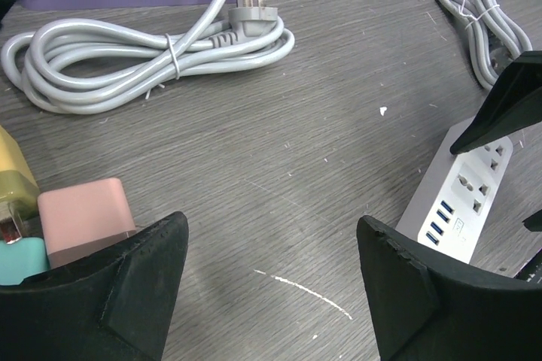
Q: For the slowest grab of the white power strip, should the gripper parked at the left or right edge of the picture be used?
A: Left.
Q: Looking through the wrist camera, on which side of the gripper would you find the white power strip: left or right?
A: Right.
